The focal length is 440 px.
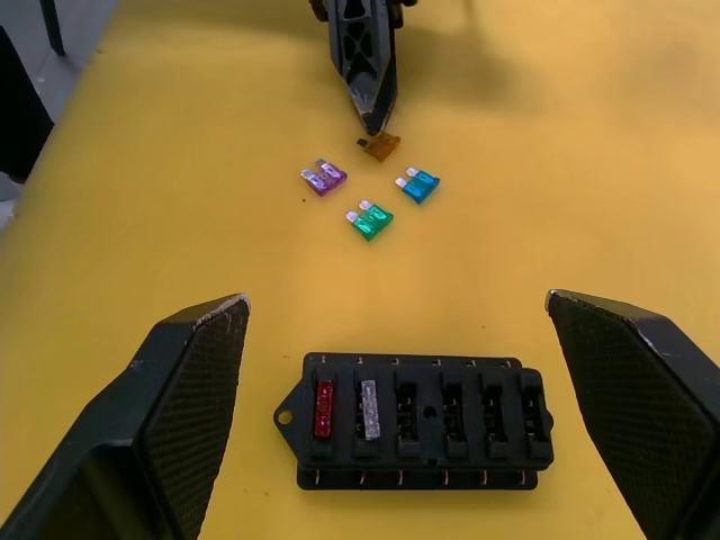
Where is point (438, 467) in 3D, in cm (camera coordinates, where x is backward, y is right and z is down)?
(-14.9, 2.6, 6.8)

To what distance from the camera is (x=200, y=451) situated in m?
0.073

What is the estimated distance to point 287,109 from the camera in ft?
0.789

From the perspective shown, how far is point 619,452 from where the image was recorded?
0.258 ft

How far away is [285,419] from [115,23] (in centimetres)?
25.1

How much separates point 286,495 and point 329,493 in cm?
1.6

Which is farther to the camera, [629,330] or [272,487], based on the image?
[272,487]

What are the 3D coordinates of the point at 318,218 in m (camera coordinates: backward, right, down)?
(-0.213, -0.021, -0.024)

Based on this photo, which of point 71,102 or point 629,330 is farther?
point 71,102

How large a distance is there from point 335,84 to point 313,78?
0.014m

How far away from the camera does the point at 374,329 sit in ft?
0.627

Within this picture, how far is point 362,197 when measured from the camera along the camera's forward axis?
22.2 centimetres

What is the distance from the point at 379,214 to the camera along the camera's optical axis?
21.4 centimetres

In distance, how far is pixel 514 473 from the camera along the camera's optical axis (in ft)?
0.523

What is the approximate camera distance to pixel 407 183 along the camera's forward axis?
22.6 centimetres

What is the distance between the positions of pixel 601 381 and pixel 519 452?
3.14 inches

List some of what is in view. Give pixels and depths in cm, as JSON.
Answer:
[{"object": "red fuse", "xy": [324, 408], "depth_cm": 14.6}, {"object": "black fuse box", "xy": [417, 420], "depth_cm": 15.2}, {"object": "grey fuse", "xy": [369, 408], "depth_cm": 14.8}]
